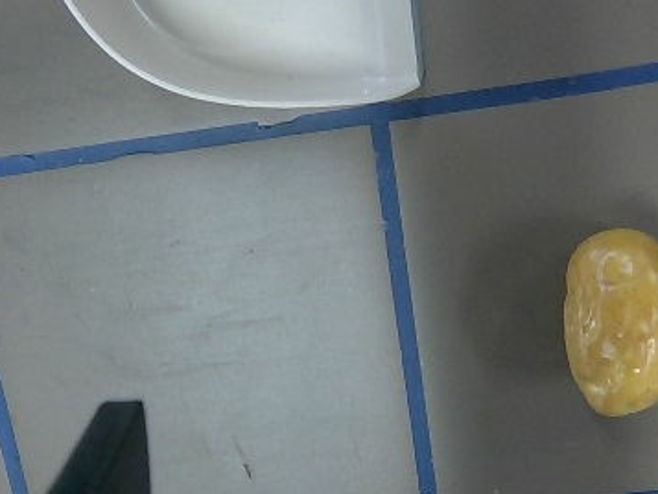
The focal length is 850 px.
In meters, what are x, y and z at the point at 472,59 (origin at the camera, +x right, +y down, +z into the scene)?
(0.076, -0.099, 0.449)

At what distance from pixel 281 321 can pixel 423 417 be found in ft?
0.323

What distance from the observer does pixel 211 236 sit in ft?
1.563

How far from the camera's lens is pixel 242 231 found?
47.5 cm

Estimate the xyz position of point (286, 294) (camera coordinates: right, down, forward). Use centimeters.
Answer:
(-2.4, 2.6, 47.9)

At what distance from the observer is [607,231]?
0.454 m

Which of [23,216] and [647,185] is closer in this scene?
[647,185]

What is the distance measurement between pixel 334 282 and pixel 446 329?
0.221 ft

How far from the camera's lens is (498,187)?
0.458 m

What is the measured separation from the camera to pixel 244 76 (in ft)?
1.476

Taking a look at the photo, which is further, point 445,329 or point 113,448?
point 445,329

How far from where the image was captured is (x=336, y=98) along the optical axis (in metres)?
0.439

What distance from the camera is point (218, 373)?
49.0cm

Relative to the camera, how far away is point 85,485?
11.7 centimetres

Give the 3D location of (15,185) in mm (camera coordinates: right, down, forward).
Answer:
(-175, -35, 479)

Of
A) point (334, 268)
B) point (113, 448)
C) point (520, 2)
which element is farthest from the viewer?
point (334, 268)

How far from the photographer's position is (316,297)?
0.478 metres

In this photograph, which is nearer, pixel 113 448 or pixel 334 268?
pixel 113 448

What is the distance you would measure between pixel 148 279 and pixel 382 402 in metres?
0.151

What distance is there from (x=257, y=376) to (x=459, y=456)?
0.126 meters

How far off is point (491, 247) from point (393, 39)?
0.124 meters

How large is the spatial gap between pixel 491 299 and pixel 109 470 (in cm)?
36.6

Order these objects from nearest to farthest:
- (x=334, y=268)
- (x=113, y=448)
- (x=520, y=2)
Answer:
(x=113, y=448), (x=520, y=2), (x=334, y=268)
